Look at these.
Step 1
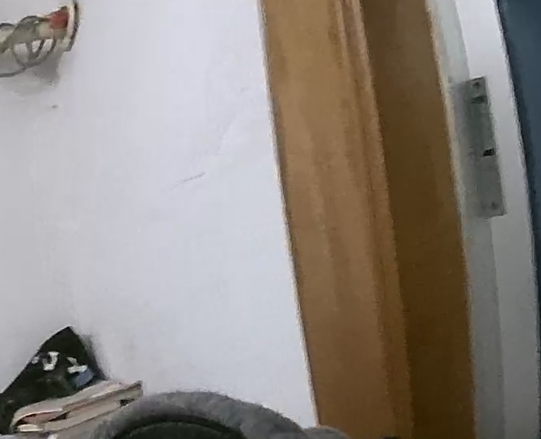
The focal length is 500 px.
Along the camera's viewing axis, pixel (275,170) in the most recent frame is 45.5 cm out.
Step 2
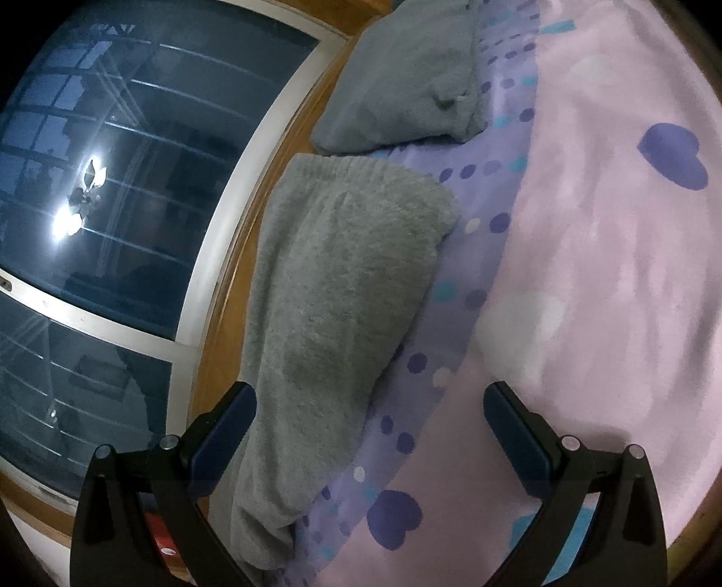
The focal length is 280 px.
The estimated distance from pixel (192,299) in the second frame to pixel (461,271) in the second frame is 40.3 cm.
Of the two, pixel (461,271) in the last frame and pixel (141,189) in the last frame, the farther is pixel (141,189) in the last frame.
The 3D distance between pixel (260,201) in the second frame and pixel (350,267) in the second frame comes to 28.0 cm.
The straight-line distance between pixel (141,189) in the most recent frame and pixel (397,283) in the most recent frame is 44.6 cm.
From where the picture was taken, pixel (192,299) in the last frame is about 38.1 cm away.
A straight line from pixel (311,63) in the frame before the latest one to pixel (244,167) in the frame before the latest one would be 14.4 cm long.
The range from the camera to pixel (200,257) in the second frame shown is 37.7 cm.
